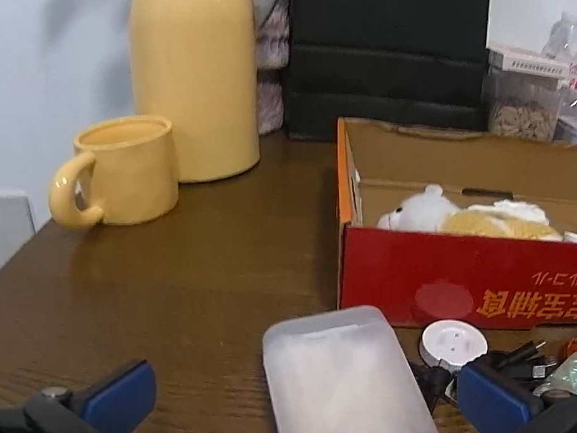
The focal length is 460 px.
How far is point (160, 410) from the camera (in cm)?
22.8
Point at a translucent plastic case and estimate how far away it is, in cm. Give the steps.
Position in the image: (344, 403)
Opposite edges: (274, 419), (419, 387)
Apparent span = √((419 - 274)² + (419 - 387)²) = 148 px
Actual span ≈ 6.4 cm
Distance from the camera = focal length · actual span / apparent span = 460 · 6.4 / 148 = 19.9 cm
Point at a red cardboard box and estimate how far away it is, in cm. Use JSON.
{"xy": [494, 285], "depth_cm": 26.4}
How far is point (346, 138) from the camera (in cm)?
40.2
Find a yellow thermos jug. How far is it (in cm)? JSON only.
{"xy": [194, 54], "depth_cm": 41.7}
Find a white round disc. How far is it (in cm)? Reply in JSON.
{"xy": [453, 344], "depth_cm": 26.0}
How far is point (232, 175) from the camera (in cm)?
49.7
